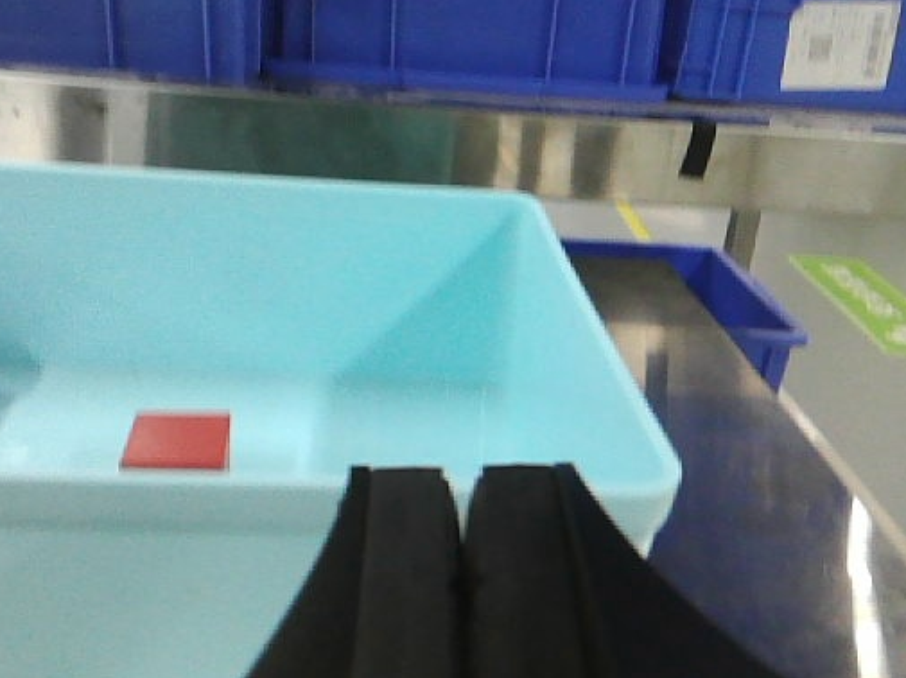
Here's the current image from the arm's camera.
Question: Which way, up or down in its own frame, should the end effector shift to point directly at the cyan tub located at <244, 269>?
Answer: Down

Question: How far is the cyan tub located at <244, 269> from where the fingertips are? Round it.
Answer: 32 centimetres

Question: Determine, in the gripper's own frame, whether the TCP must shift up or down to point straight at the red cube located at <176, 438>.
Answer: Down

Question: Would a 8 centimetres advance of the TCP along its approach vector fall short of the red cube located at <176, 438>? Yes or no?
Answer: Yes

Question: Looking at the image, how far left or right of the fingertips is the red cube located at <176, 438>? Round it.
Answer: Left 10 centimetres

